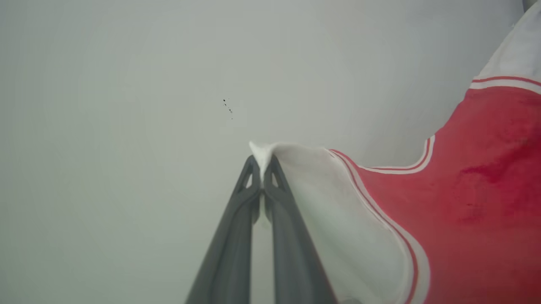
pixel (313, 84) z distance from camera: 0.526 m
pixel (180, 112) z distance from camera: 0.458 m
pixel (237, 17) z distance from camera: 0.455 m
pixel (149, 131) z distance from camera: 0.451 m
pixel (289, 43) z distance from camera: 0.495 m
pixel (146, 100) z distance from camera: 0.441 m
